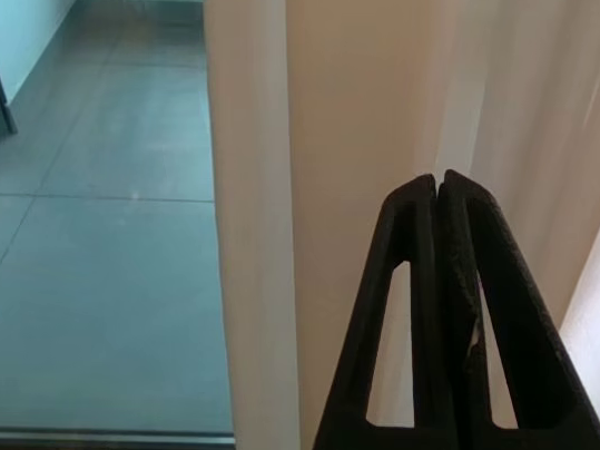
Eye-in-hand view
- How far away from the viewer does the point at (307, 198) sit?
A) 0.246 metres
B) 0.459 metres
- B) 0.459 metres
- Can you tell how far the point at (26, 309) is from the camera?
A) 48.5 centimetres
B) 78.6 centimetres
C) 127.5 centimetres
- C) 127.5 centimetres
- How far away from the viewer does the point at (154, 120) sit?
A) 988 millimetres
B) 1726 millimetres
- B) 1726 millimetres
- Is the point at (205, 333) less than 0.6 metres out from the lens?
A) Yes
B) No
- B) No
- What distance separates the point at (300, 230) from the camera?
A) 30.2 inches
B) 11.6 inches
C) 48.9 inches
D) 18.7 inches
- D) 18.7 inches
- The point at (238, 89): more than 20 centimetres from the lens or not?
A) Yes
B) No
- A) Yes
